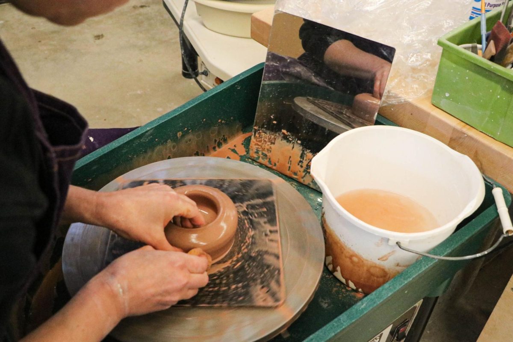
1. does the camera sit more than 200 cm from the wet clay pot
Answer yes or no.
no
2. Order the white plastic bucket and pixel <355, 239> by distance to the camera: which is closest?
pixel <355, 239>
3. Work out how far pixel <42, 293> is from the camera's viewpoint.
101.5 cm
